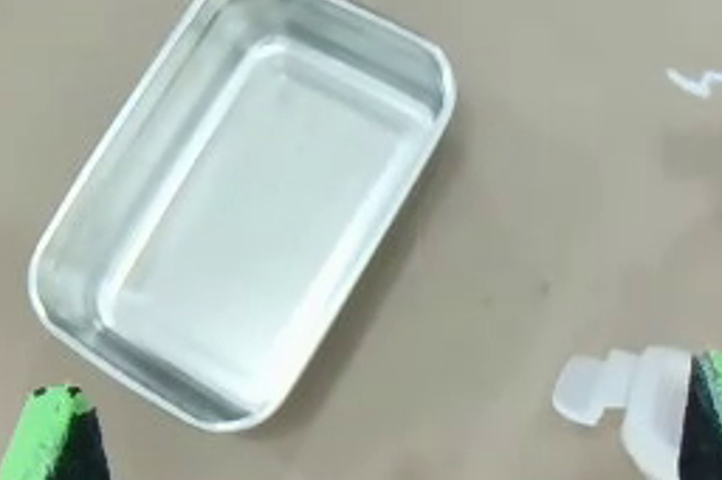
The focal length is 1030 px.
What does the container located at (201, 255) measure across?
Somewhere near 5.0 in.

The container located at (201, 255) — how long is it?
It's about 7.7 in long.

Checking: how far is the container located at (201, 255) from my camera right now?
Close to 18.5 in.

